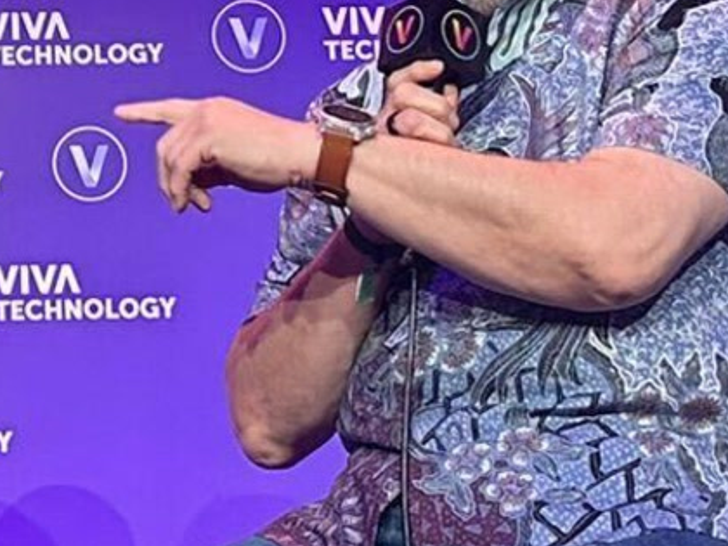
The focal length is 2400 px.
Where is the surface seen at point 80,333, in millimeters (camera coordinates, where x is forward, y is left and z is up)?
(4104, 485, -104)

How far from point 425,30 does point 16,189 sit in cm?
181

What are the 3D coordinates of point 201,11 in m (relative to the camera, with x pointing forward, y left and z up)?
(4.20, 0.28, 0.46)

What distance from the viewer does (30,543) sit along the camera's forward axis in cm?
404

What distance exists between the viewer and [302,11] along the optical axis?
423cm

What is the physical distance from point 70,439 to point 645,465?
1.82m

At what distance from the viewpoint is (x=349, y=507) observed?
2.63 meters

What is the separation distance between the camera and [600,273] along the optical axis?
7.66 feet

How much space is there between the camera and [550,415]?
2.49 meters

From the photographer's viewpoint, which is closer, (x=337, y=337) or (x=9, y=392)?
(x=337, y=337)

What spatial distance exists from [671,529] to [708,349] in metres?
0.19

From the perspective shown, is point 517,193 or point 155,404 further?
point 155,404

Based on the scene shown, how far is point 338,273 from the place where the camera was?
2659 mm

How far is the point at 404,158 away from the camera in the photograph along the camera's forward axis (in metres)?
2.36

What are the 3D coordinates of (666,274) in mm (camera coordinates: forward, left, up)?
(2372, -291, -2)

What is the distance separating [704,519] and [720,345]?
181 millimetres

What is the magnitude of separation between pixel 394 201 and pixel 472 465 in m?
0.32

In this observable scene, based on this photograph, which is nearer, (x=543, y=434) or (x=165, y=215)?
(x=543, y=434)

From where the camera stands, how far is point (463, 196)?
7.68 ft

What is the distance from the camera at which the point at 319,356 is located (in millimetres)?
2696

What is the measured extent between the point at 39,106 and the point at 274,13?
444 mm
